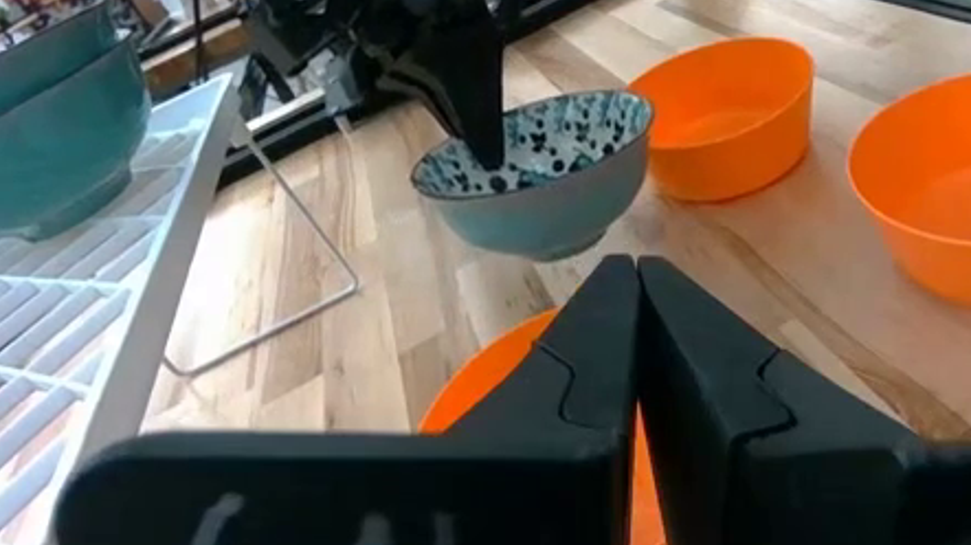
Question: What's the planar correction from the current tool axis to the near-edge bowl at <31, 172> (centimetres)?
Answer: 21.2 to the left; 3.3 down

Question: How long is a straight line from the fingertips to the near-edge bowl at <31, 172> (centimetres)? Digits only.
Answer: 25.9

